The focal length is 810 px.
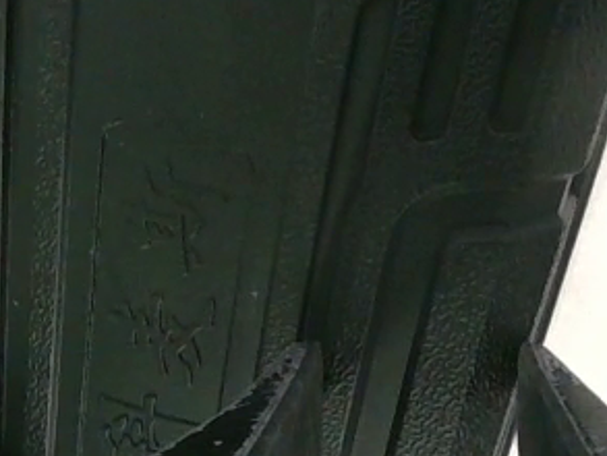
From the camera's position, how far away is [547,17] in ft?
0.412

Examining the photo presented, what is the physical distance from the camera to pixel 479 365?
0.470ft

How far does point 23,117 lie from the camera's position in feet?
0.553

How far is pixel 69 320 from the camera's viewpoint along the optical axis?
17.9 cm

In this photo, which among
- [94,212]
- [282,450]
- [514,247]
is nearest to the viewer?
[282,450]

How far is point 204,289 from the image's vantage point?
16.4 centimetres

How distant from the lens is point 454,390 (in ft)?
0.478

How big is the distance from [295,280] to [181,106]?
1.49 inches

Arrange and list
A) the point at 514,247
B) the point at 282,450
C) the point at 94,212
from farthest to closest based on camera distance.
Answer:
the point at 94,212, the point at 514,247, the point at 282,450

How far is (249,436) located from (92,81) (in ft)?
0.279

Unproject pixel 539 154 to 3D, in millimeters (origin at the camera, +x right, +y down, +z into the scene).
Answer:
(40, -12, 133)

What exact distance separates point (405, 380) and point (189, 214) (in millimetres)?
52

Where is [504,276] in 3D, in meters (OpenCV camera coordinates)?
(0.035, 0.009, 0.139)

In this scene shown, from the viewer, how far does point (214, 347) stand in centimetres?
16.6

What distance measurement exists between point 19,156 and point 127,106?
0.029 metres

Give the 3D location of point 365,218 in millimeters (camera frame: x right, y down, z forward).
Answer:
(11, -2, 142)

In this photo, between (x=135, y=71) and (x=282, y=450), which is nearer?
(x=282, y=450)

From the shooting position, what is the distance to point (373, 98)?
0.136m

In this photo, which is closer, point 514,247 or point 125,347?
point 514,247

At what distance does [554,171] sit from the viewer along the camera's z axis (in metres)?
0.134

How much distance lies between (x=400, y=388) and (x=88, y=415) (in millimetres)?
75
